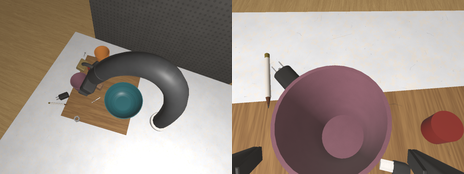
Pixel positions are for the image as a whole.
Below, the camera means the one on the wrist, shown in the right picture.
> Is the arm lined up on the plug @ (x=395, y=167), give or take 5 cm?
No
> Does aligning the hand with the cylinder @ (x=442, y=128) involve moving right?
Yes
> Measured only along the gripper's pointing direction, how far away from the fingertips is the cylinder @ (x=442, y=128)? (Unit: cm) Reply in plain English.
Around 6.0 cm to go.
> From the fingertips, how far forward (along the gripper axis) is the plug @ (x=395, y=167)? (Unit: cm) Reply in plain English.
That'd be 5.6 cm.
